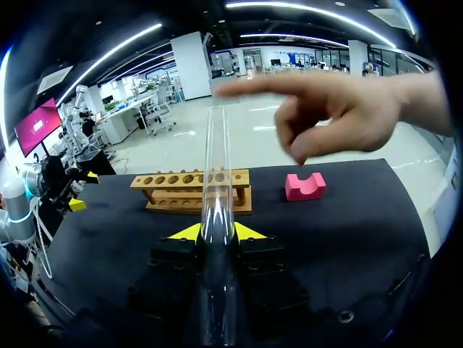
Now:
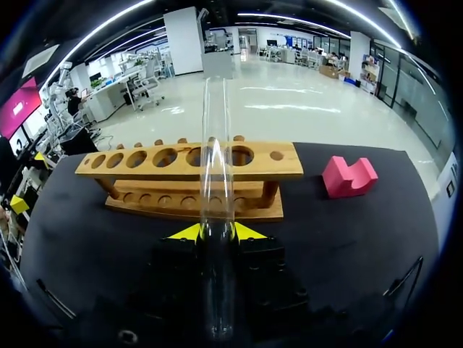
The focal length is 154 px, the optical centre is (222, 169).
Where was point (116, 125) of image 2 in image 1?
[131, 149]
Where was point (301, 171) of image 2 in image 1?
[248, 183]
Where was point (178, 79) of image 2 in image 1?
[188, 104]
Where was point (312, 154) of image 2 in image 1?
[282, 173]
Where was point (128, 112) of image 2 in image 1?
[142, 135]
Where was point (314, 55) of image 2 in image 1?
[316, 70]
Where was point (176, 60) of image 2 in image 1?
[185, 85]
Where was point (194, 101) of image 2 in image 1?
[204, 126]
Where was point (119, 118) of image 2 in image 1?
[133, 142]
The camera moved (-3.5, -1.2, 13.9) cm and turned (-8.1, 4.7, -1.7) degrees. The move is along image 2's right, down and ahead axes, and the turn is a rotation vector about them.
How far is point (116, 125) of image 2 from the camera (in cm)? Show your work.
In image 1: (131, 149)
Lens distortion: too large to triangulate
Depth by eye ≈ 219.1 cm
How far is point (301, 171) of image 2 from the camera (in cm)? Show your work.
In image 1: (248, 183)
Lens distortion: too large to triangulate
Depth by eye ≈ 9.6 cm
